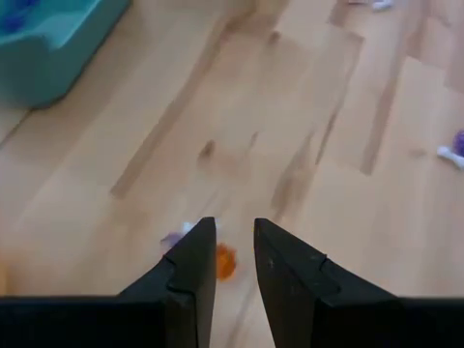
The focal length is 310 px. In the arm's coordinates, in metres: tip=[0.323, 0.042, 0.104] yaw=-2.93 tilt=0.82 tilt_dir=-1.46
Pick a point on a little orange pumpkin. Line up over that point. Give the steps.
Little orange pumpkin: at (225, 261)
Where the gripper would land: (206, 280)
Error right in the picture: about 0.013 m
Error up in the picture: about 0.013 m
Picture right, in the arm's axes = (cos(yaw), sin(yaw)) = (cos(-2.93), sin(-2.93)) = (-0.978, -0.210)
Picture up, in the arm's axes = (-sin(yaw), cos(yaw)) = (0.210, -0.978)
Move = error right * picture right + error up * picture up = 0.013 * (-0.978, -0.210) + 0.013 * (0.210, -0.978) = (-0.010, -0.015) m
New position = tip + move = (0.323, 0.042) + (-0.010, -0.015) = (0.313, 0.027) m
Length of the move = sqrt((-0.010)^2 + (-0.015)^2) = 0.018 m
Lined up to begin with (within 0.02 m)? 0.018 < 0.02, so yes
